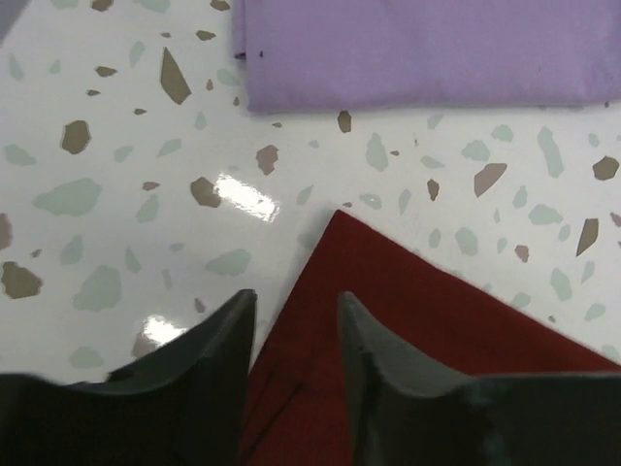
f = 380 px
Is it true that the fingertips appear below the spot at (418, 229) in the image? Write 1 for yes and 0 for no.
1
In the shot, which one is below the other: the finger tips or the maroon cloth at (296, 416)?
the maroon cloth at (296, 416)
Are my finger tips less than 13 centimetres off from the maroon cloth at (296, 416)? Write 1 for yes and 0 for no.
1
